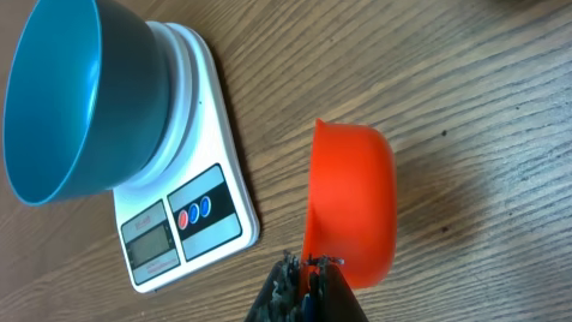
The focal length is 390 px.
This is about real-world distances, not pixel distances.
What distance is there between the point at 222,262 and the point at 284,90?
13.9 cm

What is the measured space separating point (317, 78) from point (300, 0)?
0.210 feet

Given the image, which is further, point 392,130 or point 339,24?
point 339,24

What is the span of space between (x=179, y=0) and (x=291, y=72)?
17.6 cm

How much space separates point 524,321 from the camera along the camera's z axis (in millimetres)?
175

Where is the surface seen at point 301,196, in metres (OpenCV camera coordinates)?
(0.011, 0.023, 0.265)

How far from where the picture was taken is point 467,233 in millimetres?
195

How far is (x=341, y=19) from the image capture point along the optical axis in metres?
0.26

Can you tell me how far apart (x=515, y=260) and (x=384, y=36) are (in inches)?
5.66

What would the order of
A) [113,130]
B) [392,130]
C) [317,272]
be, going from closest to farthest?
[317,272]
[392,130]
[113,130]

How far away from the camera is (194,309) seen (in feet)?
1.06

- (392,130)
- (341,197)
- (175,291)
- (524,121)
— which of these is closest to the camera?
(341,197)

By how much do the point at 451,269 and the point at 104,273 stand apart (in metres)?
0.35

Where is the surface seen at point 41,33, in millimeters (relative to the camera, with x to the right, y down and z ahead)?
(-205, -108, 337)

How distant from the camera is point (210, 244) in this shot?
295 mm

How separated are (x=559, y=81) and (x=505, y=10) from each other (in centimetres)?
4.7

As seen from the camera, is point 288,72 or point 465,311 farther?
point 288,72

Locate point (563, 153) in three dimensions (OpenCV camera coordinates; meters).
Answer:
(0.128, -0.003, 0.169)

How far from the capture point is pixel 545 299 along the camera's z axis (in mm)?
171

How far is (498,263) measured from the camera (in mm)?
184

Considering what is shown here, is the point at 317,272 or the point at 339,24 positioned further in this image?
the point at 339,24

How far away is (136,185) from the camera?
0.33m

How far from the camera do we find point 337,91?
0.830 feet
